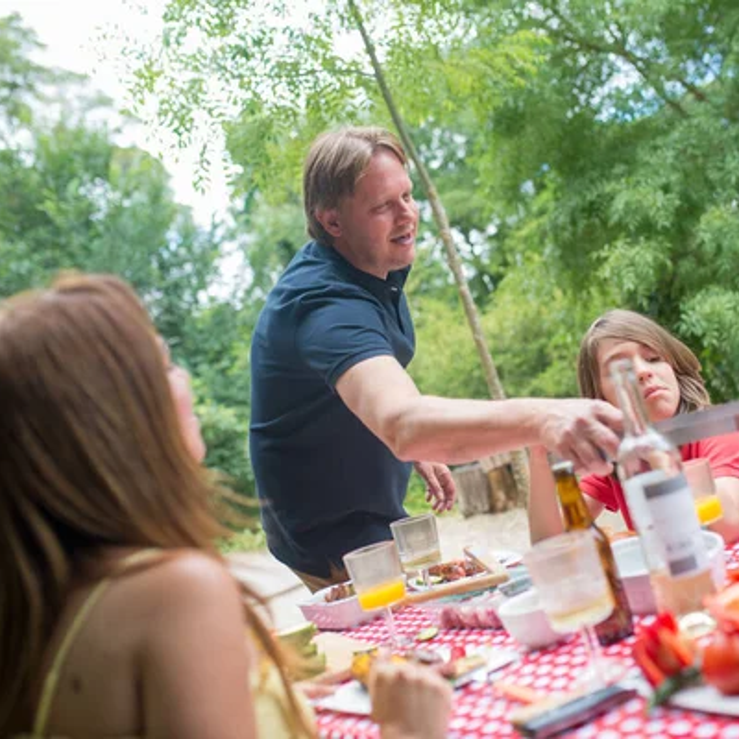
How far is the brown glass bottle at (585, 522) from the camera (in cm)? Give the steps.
Endpoints: (565, 461), (619, 641)
True size: about 29.3 cm
Size in the image = sqrt((619 - 565)^2 + (641 - 461)^2) = 188 px
Focal length: about 940 px
Depth = focal length * true size / size in the image = 940 * 29.3 / 188 = 146.5 cm
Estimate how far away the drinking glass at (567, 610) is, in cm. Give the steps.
Endpoints: (554, 536), (606, 683)
True size: about 21.4 cm
Size in the image = sqrt((606 - 554)^2 + (683 - 536)^2) = 156 px
Depth = focal length * true size / size in the image = 940 * 21.4 / 156 = 128.9 cm
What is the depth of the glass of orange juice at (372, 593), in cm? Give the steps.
Endpoints: (367, 545), (399, 647)
True size: about 20.7 cm
Size in the image = sqrt((399 - 367)^2 + (647 - 545)^2) = 107 px
Depth = focal length * true size / size in the image = 940 * 20.7 / 107 = 181.9 cm
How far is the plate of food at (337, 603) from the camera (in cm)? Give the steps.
Endpoints: (298, 604), (377, 614)
True size: about 18.4 cm
Size in the image = sqrt((377 - 298)^2 + (614 - 604)^2) = 80 px
Depth = focal length * true size / size in the image = 940 * 18.4 / 80 = 216.2 cm
